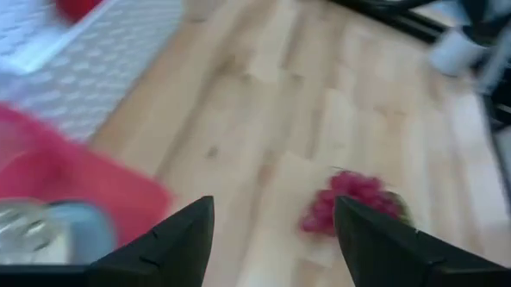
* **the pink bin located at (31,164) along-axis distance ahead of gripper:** 16.5 centimeters
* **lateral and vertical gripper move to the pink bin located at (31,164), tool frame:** left 23.6 centimeters, then down 4.8 centimeters
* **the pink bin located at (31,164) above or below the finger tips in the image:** above
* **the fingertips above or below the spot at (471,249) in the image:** above
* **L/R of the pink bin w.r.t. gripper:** left
